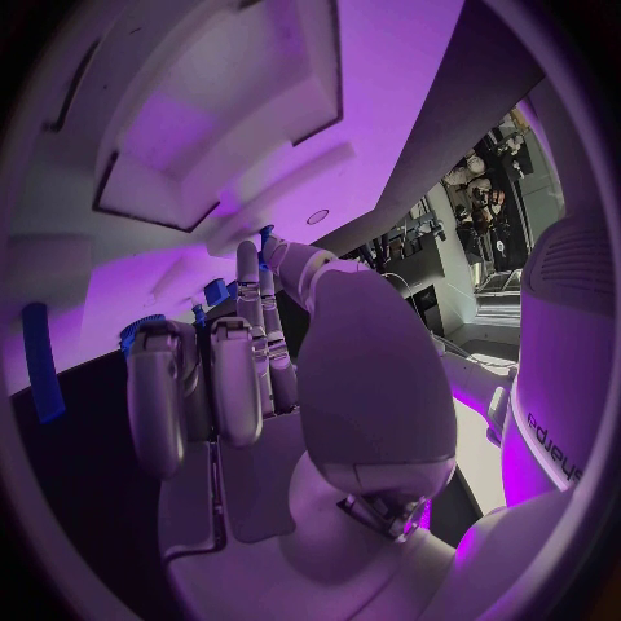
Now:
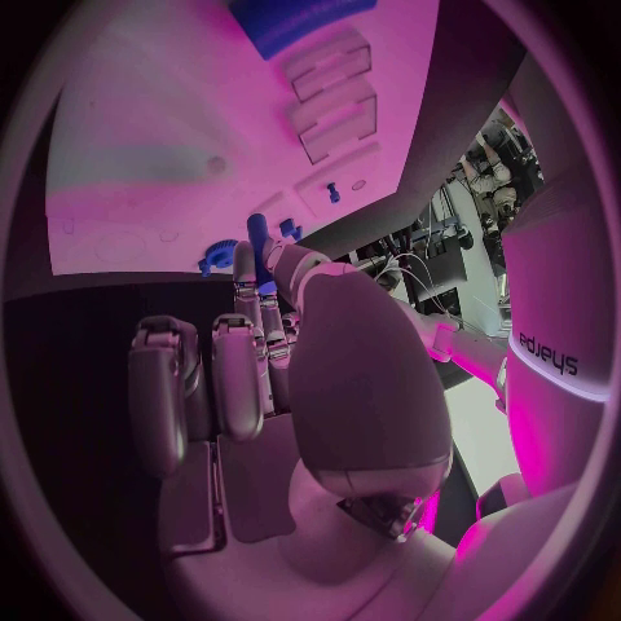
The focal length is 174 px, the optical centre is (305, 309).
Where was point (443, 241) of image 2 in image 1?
[418, 238]
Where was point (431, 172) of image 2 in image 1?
[420, 180]
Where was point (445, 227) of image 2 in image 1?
[420, 223]
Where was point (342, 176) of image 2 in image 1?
[284, 212]
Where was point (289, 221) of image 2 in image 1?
[215, 284]
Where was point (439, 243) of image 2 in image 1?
[415, 241]
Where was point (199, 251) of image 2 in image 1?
[114, 336]
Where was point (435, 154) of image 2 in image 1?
[431, 158]
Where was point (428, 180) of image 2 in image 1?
[415, 188]
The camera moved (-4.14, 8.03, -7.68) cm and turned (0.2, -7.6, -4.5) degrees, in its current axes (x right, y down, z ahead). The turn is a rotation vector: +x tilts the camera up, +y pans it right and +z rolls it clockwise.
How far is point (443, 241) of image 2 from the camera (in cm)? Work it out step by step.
Match in image 1: (418, 238)
Lens distortion: too large to triangulate
Depth ≈ 120.1 cm
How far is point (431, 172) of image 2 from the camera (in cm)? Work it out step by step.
Match in image 1: (420, 180)
Lens distortion: too large to triangulate
Depth ≈ 25.8 cm
